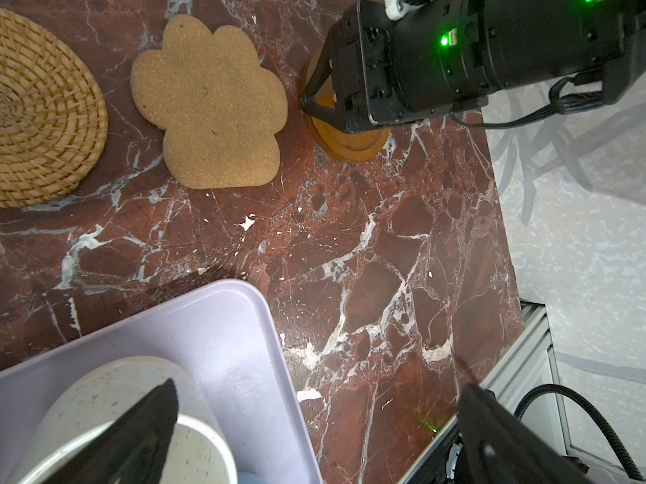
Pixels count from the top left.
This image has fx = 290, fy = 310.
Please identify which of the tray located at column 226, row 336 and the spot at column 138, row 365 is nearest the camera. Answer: spot at column 138, row 365
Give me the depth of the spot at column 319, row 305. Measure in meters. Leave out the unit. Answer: 0.282
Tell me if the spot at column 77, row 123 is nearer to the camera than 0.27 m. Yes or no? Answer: yes
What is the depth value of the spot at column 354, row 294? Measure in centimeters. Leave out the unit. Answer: 30.5
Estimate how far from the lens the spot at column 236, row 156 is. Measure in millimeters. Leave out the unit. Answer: 232
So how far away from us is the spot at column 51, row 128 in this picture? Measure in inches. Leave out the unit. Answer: 6.7
